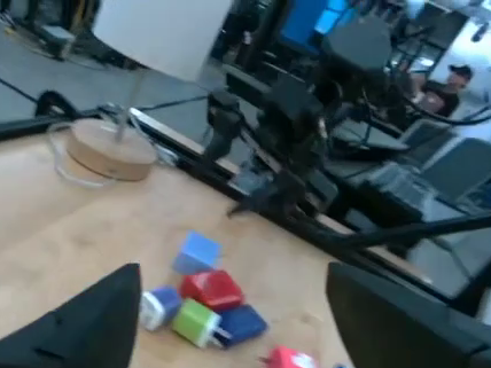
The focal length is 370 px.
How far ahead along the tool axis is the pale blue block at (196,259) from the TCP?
28 centimeters from the fingertips.
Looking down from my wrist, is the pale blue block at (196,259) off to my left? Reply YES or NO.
YES
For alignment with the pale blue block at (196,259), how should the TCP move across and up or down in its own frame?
It's 1 centimeter to the left and 14 centimeters down.
